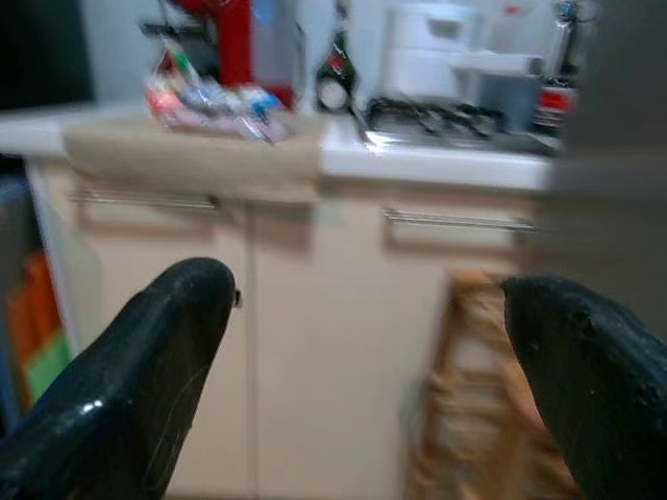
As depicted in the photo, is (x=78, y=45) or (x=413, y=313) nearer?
(x=413, y=313)

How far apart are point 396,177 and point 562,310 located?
0.479 metres

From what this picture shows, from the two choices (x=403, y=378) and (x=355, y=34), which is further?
(x=355, y=34)

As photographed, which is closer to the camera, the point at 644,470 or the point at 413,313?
the point at 644,470

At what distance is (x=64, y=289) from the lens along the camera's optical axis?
2.065 feet

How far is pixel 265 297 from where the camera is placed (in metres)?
0.638

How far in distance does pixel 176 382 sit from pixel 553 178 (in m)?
0.556

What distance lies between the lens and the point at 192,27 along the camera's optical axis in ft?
2.792

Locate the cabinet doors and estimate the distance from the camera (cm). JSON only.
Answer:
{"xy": [314, 314], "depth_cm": 64.9}

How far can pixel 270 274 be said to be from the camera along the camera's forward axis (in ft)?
2.040

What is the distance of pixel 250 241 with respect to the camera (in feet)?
1.965

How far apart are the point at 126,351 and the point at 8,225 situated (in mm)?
633

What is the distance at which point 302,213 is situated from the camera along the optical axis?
57.9cm

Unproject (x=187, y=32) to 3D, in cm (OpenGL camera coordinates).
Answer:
(-29.6, 42.5, -84.9)

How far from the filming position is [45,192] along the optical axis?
1.856 feet

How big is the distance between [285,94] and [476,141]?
44.2cm

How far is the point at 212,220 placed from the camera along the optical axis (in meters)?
0.585

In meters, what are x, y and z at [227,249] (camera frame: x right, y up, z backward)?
(-0.152, -0.009, -0.605)
